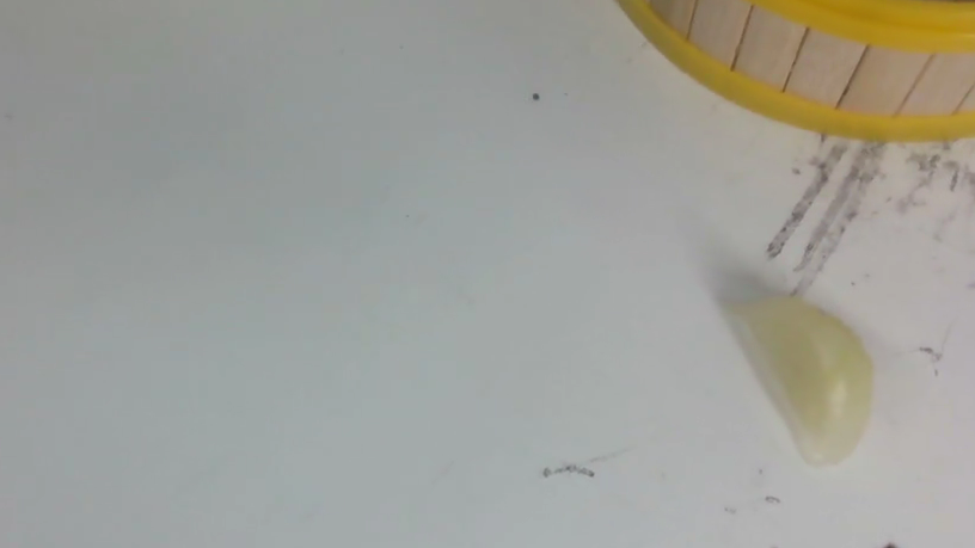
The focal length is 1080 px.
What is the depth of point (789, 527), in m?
0.341
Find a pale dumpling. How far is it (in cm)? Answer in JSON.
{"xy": [807, 353], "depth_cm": 33.1}
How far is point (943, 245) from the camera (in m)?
0.361
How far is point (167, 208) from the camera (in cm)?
39.8
